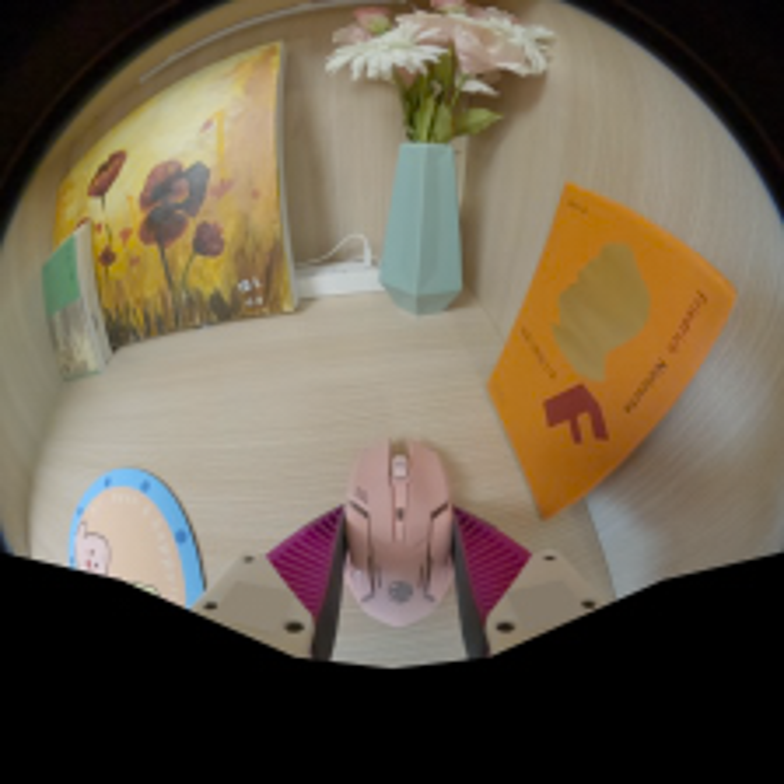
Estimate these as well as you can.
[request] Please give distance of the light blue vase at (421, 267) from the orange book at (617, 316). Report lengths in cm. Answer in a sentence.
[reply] Measured in 3D, the distance from the light blue vase at (421, 267) to the orange book at (617, 316) is 21.1 cm.
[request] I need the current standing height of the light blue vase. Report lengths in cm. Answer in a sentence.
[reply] The light blue vase rises 19.0 cm from the shelf.
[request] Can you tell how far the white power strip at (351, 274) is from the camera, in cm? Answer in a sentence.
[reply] Looking through the camera, the white power strip at (351, 274) is about 37.4 cm away.
